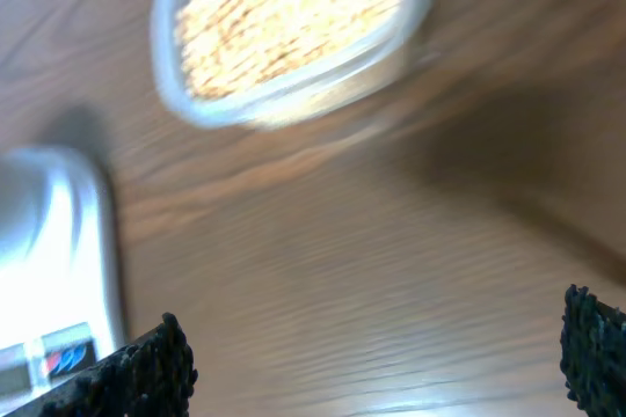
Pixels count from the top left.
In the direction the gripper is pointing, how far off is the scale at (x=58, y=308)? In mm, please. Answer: 163 mm
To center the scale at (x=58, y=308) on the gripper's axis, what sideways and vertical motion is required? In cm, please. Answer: left: 24.4 cm, down: 12.6 cm
